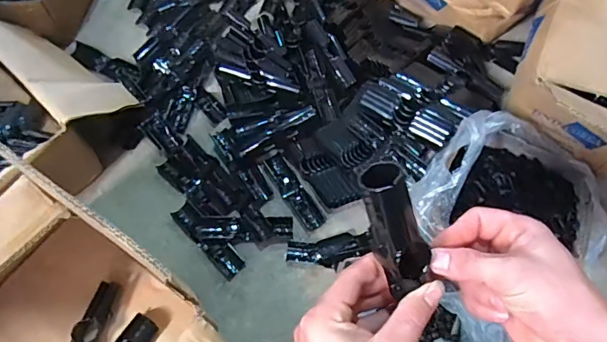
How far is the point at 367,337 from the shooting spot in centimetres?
31.6

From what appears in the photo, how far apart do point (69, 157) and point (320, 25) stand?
0.410 m

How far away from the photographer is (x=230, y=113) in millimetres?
748

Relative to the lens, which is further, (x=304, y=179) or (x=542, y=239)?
(x=304, y=179)

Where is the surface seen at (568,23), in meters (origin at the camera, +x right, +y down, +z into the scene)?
(0.371, -0.207, 0.672)

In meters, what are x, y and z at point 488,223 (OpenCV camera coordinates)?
(0.140, 0.040, 0.362)

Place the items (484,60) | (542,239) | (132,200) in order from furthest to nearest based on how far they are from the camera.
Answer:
(484,60) → (132,200) → (542,239)

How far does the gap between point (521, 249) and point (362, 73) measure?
1.458 ft

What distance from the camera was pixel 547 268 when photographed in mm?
309

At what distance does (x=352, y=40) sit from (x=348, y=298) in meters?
0.522

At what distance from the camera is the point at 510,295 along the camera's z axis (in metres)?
0.316

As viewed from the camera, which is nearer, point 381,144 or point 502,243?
point 502,243

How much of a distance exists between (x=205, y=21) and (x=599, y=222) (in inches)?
27.03

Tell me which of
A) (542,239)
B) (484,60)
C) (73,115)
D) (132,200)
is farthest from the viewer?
(484,60)

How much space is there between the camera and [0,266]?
0.475 m

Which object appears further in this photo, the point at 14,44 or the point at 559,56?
the point at 14,44

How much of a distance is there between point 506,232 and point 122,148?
59.0 centimetres

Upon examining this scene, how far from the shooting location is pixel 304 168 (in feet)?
2.380

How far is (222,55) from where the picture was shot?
783mm

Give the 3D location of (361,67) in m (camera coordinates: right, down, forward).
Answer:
(0.087, -0.155, 0.727)

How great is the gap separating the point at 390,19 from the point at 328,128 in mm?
273

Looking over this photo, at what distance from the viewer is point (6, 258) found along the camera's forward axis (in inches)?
18.77

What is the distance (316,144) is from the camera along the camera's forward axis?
718mm
